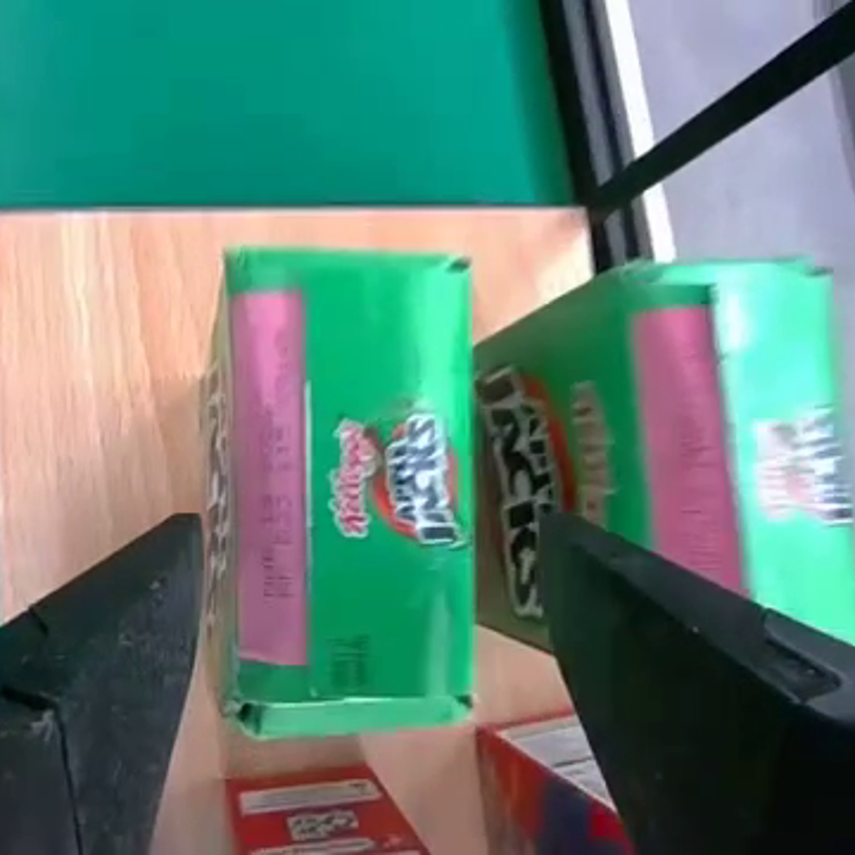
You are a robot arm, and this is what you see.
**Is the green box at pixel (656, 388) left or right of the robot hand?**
right

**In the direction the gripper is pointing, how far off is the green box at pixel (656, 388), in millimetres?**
28 mm

